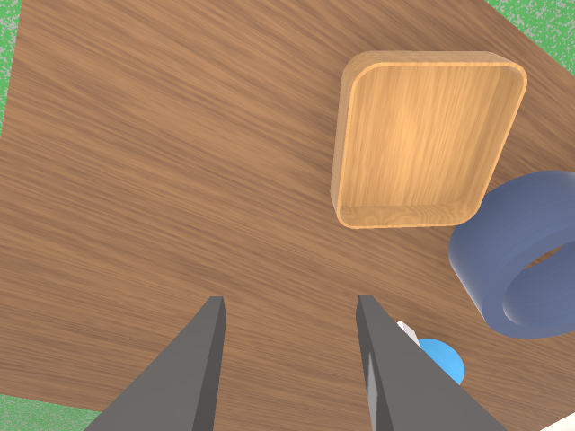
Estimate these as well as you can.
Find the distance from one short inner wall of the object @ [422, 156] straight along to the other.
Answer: 3 inches
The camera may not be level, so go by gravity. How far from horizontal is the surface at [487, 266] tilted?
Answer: 90 degrees
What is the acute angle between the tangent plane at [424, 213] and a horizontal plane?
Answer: 90 degrees
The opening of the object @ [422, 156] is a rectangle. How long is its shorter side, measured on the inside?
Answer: 3 inches
